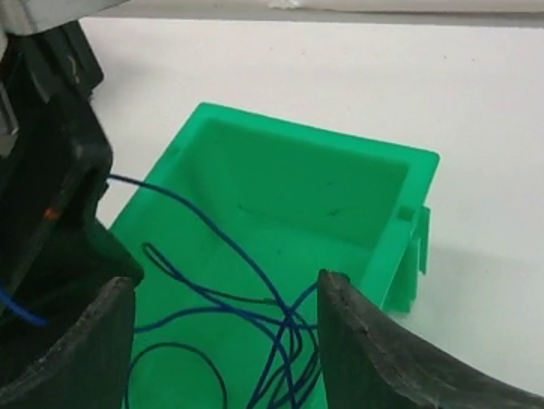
<question>How much farther off is the point at 290,27 than the point at 385,274? Tell me briefly.</question>
<answer>9.1 inches more distance.</answer>
<question>Which one is more distant from the lens: the point at 406,164 or the point at 23,29? Tell me briefly.</question>
<answer>Looks like the point at 406,164.</answer>
<question>Quick one: the point at 349,155 or the point at 18,143, which is farther out from the camera? Answer in a sentence.</question>
<answer>The point at 349,155 is the more distant one.</answer>
<question>What's the distance from my viewpoint to the point at 72,366? Tell me briefly.</question>
<answer>Maybe 3.6 inches.</answer>
